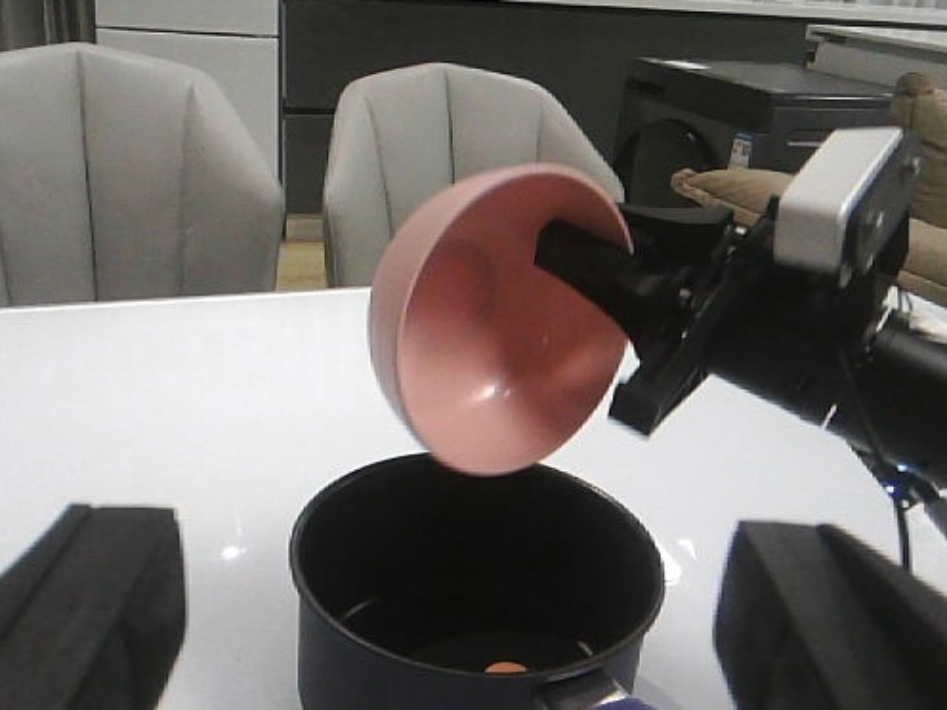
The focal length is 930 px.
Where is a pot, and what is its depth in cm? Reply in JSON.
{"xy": [480, 607], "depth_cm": 51.5}
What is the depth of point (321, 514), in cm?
45.4
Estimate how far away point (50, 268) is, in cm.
127.3
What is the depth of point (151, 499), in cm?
59.6
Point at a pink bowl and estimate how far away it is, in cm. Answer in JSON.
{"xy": [493, 359], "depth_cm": 44.4}
